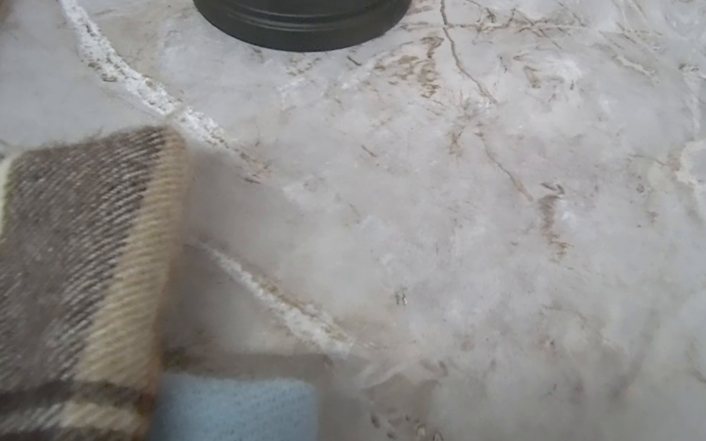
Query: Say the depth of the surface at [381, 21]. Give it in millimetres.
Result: 249 mm
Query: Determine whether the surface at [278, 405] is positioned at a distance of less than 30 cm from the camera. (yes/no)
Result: Yes
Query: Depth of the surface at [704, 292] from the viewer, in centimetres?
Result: 16.8 cm
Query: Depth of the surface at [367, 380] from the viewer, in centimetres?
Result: 16.1 cm
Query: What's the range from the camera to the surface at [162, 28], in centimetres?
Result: 25.8 cm
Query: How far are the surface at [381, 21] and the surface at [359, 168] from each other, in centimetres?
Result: 8.2 cm
